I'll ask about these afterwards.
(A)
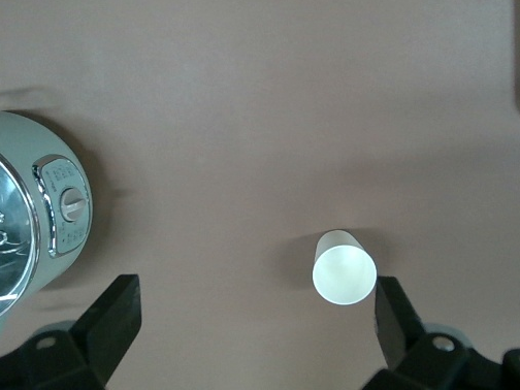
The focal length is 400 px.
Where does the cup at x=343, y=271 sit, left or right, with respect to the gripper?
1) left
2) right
2)
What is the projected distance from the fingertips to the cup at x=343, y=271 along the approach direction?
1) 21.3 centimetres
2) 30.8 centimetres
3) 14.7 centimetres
2)
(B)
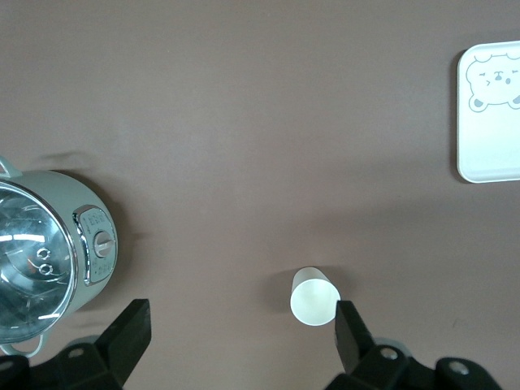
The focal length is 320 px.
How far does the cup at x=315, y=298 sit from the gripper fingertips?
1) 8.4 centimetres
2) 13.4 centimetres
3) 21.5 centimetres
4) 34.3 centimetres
4)
